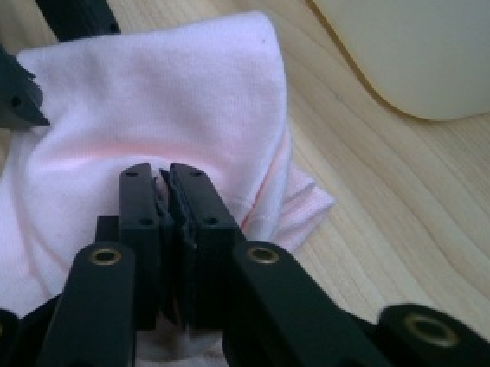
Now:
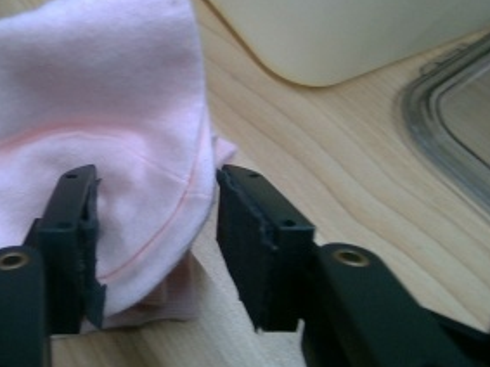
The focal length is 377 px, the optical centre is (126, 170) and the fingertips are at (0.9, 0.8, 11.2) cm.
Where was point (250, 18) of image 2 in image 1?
[367, 37]
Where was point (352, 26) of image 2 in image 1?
out of view
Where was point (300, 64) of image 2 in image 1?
[411, 95]
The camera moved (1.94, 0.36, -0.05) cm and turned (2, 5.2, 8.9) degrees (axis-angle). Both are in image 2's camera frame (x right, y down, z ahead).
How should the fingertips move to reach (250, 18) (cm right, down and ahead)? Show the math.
Match in image 1: (367, 37)
Lens distortion: small
Without the rotation = (367, 37) rotated by (-2, -5.2, -8.9) degrees = (298, 27)
Parallax in x = 298 - 250 = 48 px
Pixels from centre = 298 - 126 = 172 px
Depth = (focal length × move right - pixels from centre × move ahead) / parallax = (377 × 1.94 - 172 × (-0.05)) / 48 = (731.38 - (-8.6)) / 48 = 739.98 / 48 = 15.4 cm
Right of the camera = (x - centre x) × depth / focal length = (250 - 126) × 15.4 / 377 = 5.1 cm
Down from the camera = (y - centre y) × depth / focal length = (18 - 170) × 15.4 / 377 = -6.2 cm
Offset = (right, down, depth) - fingertips = (5.1, -6.2, 15.4) - (0.9, 0.8, 11.2) = (4.2, -7.0, 4.2) cm
Between the fingers? no
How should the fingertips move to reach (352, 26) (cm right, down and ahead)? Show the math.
Match in image 1: out of view, so can't triangulate
Depth ≈ 12.9 cm
Right of the camera = (x - centre x) × depth / focal length = (352 - 126) × 12.9 / 377 = 7.7 cm
Down from the camera = (y - centre y) × depth / focal length = (26 - 170) × 12.9 / 377 = -4.9 cm
Offset = (right, down, depth) - fingertips = (7.7, -4.9, 12.9) - (0.9, 0.8, 11.2) = (6.8, -5.7, 1.7) cm
Between the fingers? no
